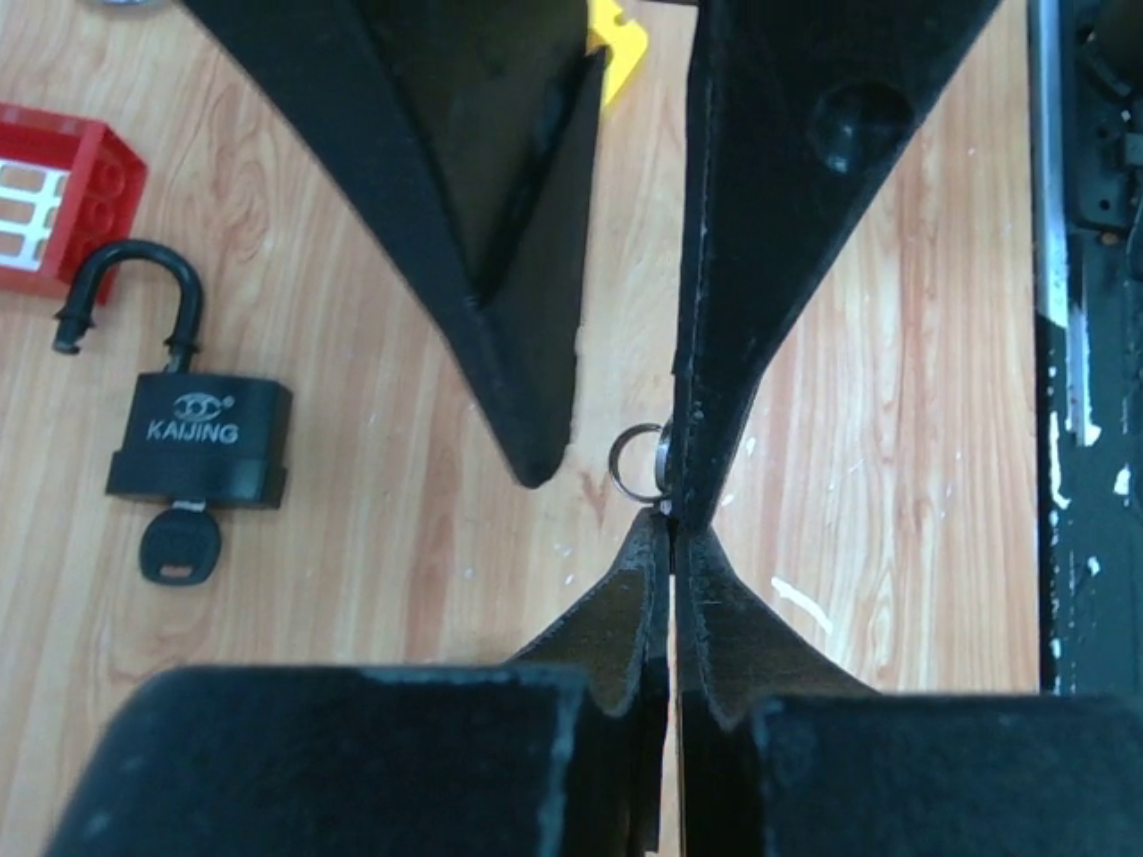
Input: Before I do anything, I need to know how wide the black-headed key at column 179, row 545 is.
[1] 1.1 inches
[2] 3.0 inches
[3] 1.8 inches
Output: 1
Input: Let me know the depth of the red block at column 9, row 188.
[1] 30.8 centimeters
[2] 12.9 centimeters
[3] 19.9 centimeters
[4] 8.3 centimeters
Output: 1
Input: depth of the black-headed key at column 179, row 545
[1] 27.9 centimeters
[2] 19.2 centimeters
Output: 1
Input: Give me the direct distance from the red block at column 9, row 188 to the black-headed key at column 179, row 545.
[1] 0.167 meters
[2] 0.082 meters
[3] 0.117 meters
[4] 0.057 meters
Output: 1
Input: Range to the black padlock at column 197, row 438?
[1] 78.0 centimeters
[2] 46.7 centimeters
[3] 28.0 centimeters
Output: 3
